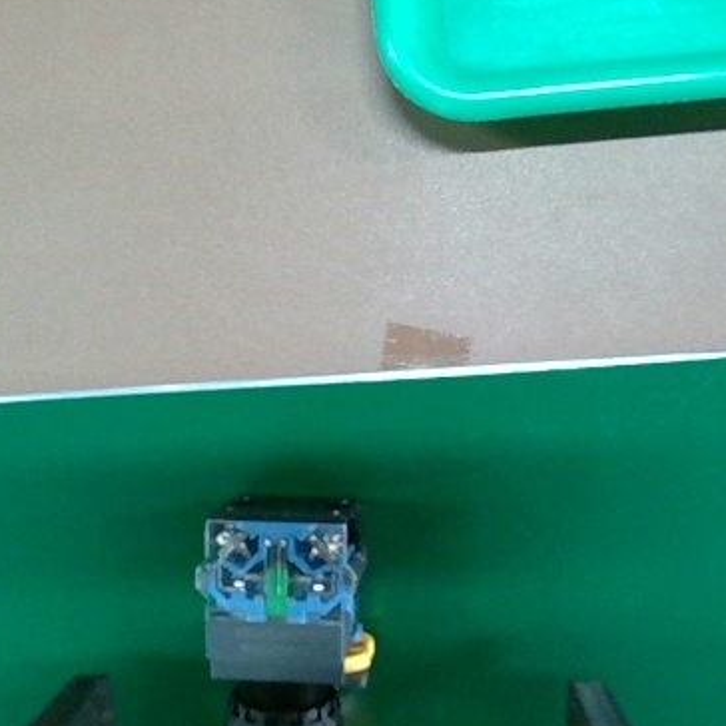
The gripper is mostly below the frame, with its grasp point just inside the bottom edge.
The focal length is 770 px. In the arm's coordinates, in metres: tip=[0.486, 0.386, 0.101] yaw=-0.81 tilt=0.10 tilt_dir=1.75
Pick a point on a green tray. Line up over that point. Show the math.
Green tray: at (493, 26)
Going straight down, the gripper lands at: (361, 659)
Gap right in the image ~ 0.037 m
Gap up in the image ~ 0.182 m
Image right, in the arm's axes = (cos(yaw), sin(yaw)) = (cos(-0.81), sin(-0.81)) = (0.689, -0.724)
Image up, in the arm's axes = (-sin(yaw), cos(yaw)) = (0.724, 0.689)
Move = gap right * image right + gap up * image up = 0.037 * (0.689, -0.724) + 0.182 * (0.724, 0.689) = (0.157, 0.099) m
Target = tip + move = (0.486, 0.386) + (0.157, 0.099) = (0.643, 0.485) m
Distance to move = sqrt(0.157**2 + 0.099**2) = 0.186 m
Lined up already (within 0.02 m)? 0.186 >= 0.02, so no
